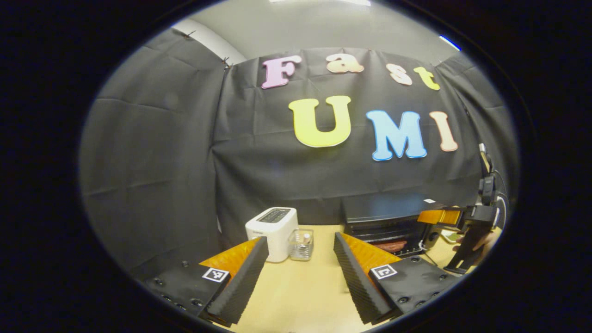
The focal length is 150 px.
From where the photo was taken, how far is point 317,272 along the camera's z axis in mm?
358

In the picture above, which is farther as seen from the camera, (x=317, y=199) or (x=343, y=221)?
(x=317, y=199)

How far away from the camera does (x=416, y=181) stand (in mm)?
601

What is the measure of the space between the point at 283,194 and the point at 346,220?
0.440m

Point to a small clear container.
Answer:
(301,244)

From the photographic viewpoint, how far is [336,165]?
0.705m

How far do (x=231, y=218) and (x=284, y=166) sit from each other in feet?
1.668

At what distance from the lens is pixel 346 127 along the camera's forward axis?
70.8cm

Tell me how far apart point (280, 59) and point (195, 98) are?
722 millimetres

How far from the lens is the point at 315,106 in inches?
29.78

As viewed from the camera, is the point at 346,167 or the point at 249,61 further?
the point at 249,61

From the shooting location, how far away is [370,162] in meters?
0.670

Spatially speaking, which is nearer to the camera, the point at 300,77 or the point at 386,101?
the point at 386,101

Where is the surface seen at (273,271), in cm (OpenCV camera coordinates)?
(-7.6, 38.2, 37.3)

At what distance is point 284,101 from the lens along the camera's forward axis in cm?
79.7

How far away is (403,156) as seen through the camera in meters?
0.629

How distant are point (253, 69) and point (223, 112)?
471mm

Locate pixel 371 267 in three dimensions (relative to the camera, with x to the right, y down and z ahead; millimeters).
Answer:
(52, 78, 71)
